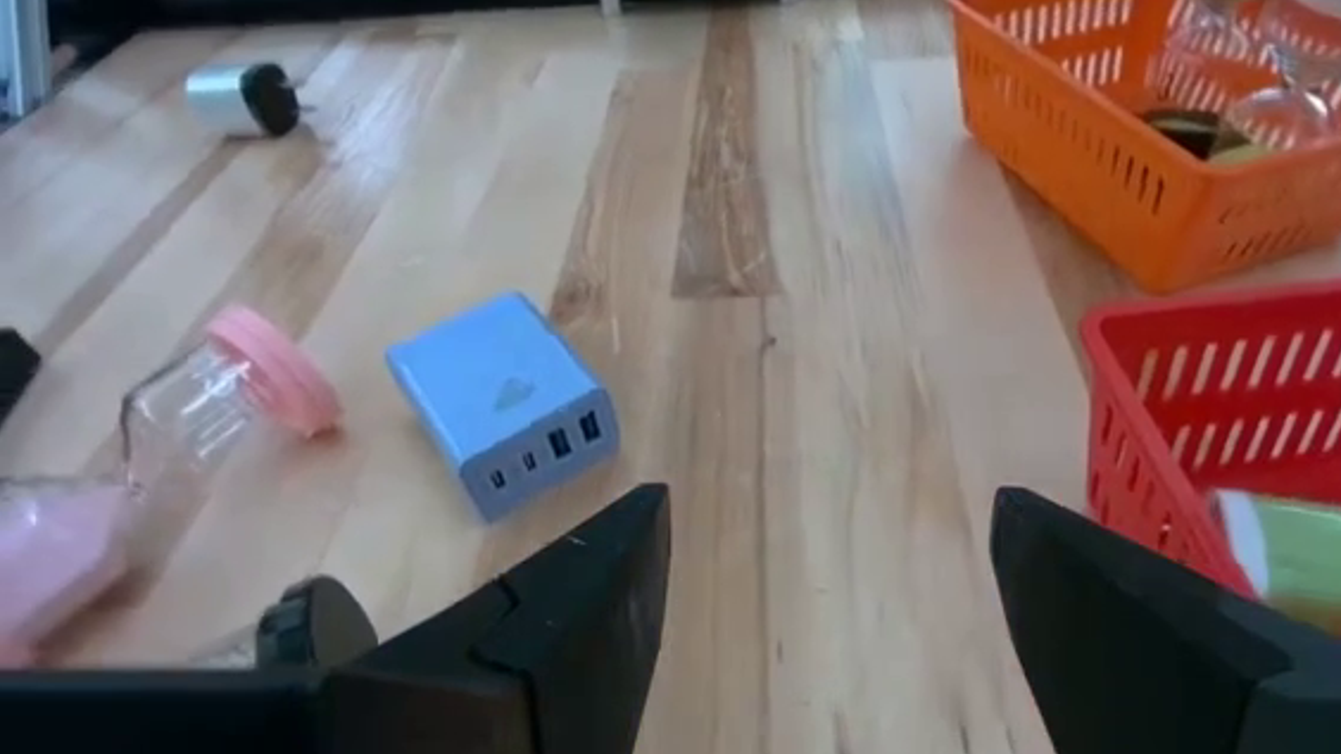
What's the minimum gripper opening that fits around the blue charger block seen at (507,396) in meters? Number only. 0.04
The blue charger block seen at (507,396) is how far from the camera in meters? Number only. 0.21
